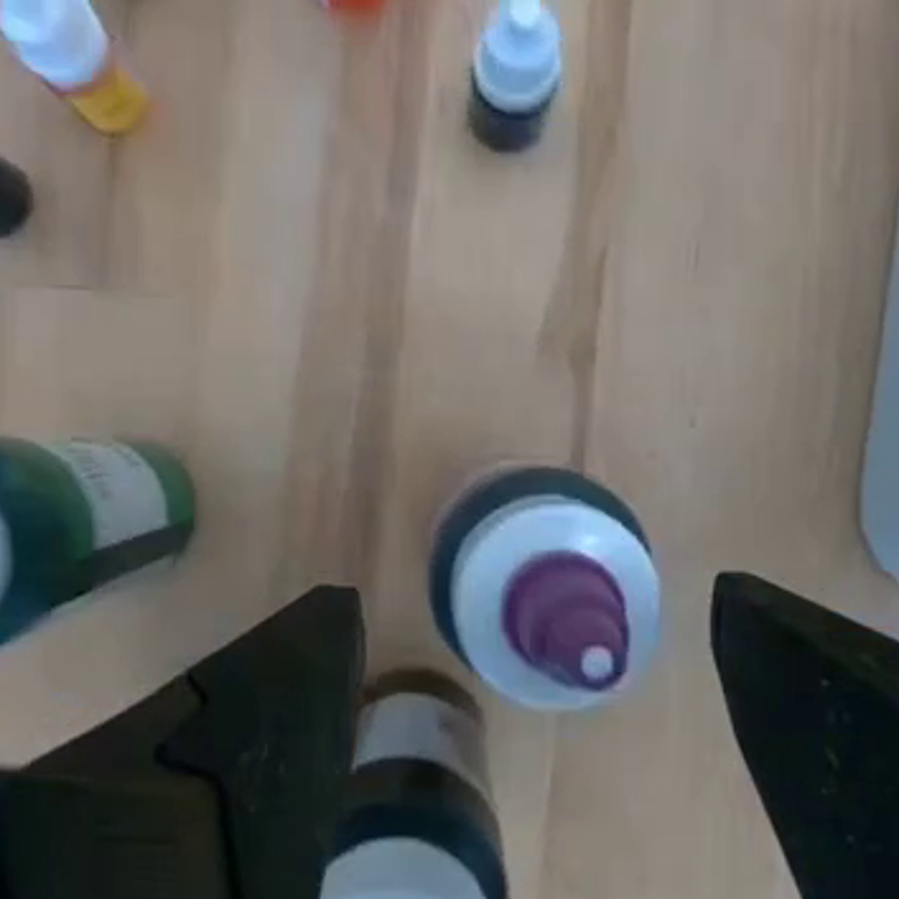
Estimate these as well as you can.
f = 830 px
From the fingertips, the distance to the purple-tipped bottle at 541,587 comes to 10 millimeters.
